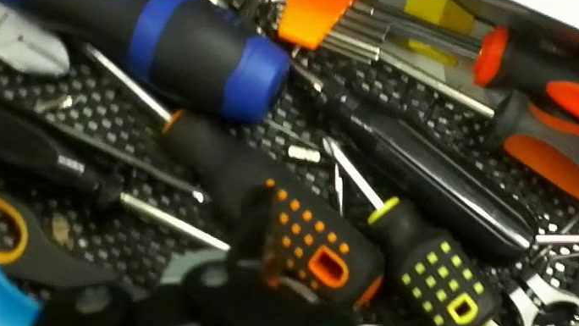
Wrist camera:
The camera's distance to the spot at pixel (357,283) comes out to 25.5cm.
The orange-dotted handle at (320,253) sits 25.6cm from the camera.
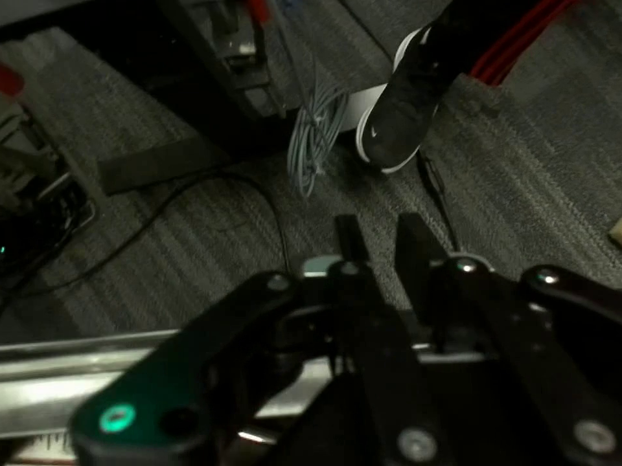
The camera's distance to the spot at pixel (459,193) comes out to 112.6cm.
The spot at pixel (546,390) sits 7.7cm from the camera.
